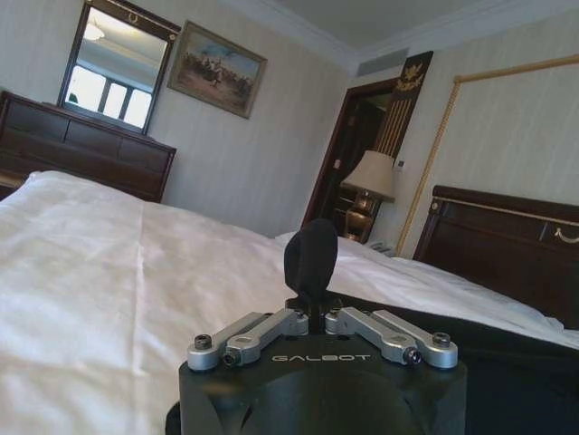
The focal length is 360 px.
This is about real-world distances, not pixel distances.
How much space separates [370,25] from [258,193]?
6.294ft

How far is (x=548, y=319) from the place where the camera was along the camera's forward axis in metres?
1.606

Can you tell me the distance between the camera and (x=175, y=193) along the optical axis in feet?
11.198

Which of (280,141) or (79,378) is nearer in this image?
(79,378)

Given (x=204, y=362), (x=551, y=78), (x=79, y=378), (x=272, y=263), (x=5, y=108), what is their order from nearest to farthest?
(x=204, y=362)
(x=79, y=378)
(x=272, y=263)
(x=551, y=78)
(x=5, y=108)

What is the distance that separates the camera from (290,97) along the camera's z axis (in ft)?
12.121

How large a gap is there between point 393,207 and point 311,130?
150.0cm

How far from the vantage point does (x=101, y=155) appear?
2.664 metres

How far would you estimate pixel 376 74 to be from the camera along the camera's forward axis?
3.493 m

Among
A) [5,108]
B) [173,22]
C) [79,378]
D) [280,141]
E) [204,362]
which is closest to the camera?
[204,362]

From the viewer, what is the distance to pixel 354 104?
383.0cm

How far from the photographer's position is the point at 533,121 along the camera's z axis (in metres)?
1.989

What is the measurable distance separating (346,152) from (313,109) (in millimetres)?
588

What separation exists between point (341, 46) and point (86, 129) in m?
2.626

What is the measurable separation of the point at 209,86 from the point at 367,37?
1618 mm

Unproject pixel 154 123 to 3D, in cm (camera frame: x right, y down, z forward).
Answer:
(-124.5, -89.4, 321.3)

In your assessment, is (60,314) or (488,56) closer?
(60,314)

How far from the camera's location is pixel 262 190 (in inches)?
148.51

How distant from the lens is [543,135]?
75.71 inches

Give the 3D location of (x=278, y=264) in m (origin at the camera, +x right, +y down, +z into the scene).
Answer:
(-0.040, 0.124, 1.065)

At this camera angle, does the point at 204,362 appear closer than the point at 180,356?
Yes

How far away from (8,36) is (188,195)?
178.9 centimetres

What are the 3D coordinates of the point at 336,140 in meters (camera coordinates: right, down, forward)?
(0.479, -0.881, 3.855)
